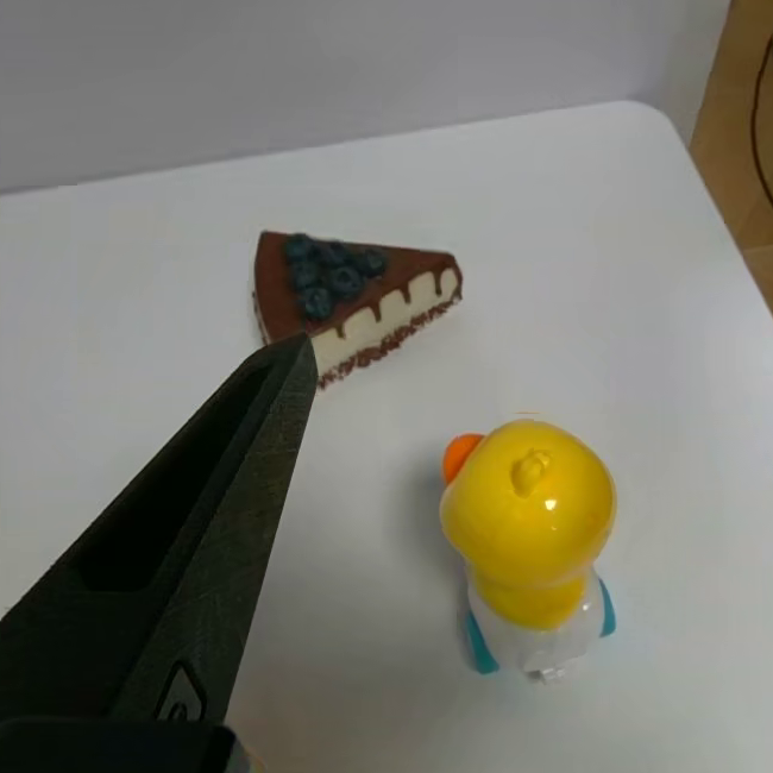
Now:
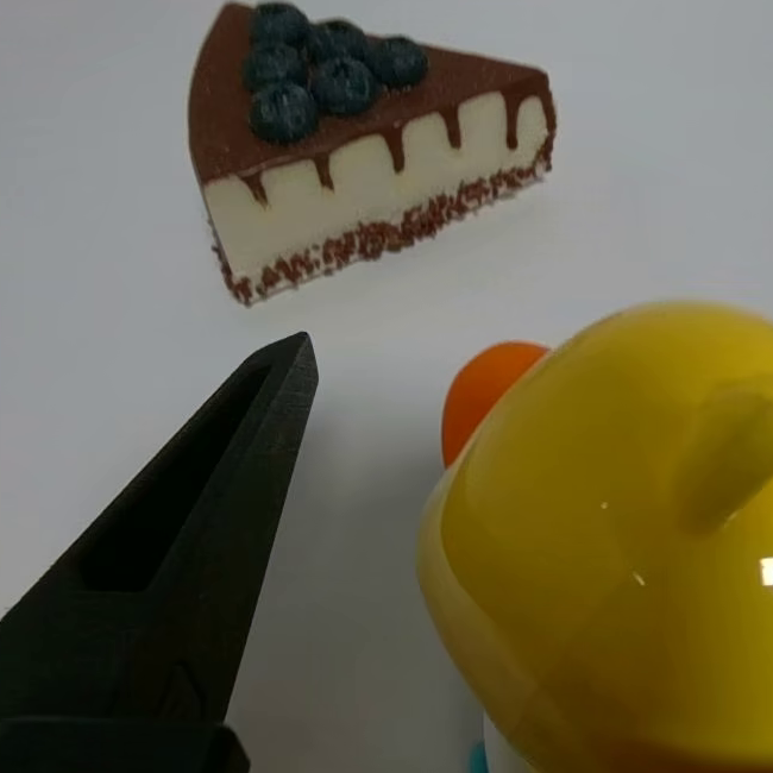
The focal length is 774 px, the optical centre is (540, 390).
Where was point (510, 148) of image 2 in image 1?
[438, 295]
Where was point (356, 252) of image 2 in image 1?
[355, 365]
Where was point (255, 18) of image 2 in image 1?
[286, 245]
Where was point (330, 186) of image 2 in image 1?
[343, 337]
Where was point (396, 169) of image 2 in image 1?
[377, 321]
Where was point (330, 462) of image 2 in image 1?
[364, 489]
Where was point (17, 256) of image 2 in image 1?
[148, 391]
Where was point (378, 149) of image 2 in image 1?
[368, 314]
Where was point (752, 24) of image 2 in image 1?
[577, 173]
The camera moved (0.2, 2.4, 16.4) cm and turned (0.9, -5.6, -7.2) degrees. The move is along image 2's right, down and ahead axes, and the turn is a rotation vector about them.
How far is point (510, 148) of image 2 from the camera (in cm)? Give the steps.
Same point in image 1: (438, 295)
Lens distortion: small
Corrected for the turn = (438, 295) rotated by (-0.9, 5.6, 7.2) degrees = (526, 301)
Disparity in y = 301 - 148 = 153 px
Pixels from centre = 301 - 390 = -89 px
Depth = (focal length * move down - pixels from centre * move ahead) / disparity = (774 * 2.4 - (-89) * 16.4) / 153 = (1857.6 - (-1459.6)) / 153 = 3317.2 / 153 = 21.7 cm
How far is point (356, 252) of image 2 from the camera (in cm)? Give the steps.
Same point in image 1: (355, 365)
Lens distortion: small
Corrected for the turn = (355, 365) rotated by (-0.9, 5.6, 7.2) degrees = (437, 360)
Disparity in y = 360 - 252 = 108 px
Pixels from centre = 360 - 390 = -30 px
Depth = (focal length * move down - pixels from centre * move ahead) / disparity = (774 * 2.4 - (-30) * 16.4) / 108 = (1857.6 - (-492)) / 108 = 2349.6 / 108 = 21.8 cm
